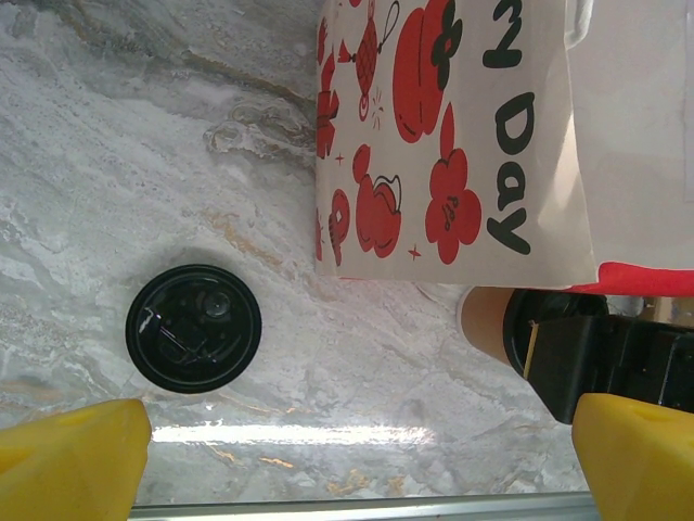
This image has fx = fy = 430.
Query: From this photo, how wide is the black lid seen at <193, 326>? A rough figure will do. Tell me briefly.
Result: Somewhere near 9 cm.
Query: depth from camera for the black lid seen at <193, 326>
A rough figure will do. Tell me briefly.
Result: Its depth is about 31 cm.
